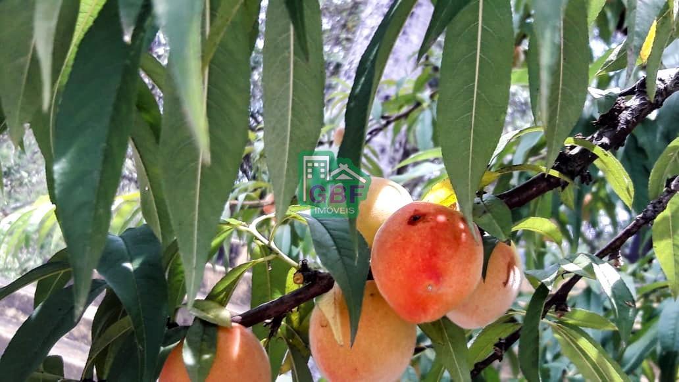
1. Estimate the distance between the camera and the green leaf at (343, 261). Reply in plain English.
Its depth is about 52.7 centimetres.
2. Which of the spot at (77, 146) or the ripe peach at (426, 261) is the shorter distance from the camera? Reply in plain English.
The spot at (77, 146).
3. how far is it the green leaf at (343, 261) to the ripe peach at (426, 261)
Reply in plain English.
approx 4.4 centimetres
4. Okay, the yellowing leaf at (332, 312) versus the spot at (3, 20): which one's closer to the camera? Reply in plain English.
The spot at (3, 20), it seems.
5. Roughly how far is the elongated leaf at (150, 179) from the yellowing leaf at (332, 312) in the actual scene? Reply in plain English.
11.9 centimetres or so.
6. Depth to the elongated leaf at (150, 179), please. Reply in plain English.
52.0 centimetres from the camera.
7. What distance is the spot at (106, 121) from the camera at? Reply in plain English.
The camera is 38.8 centimetres from the spot at (106, 121).
8. Estimate how far from the lens the spot at (104, 148) is. Reply in plain English.
That's 38.4 centimetres.
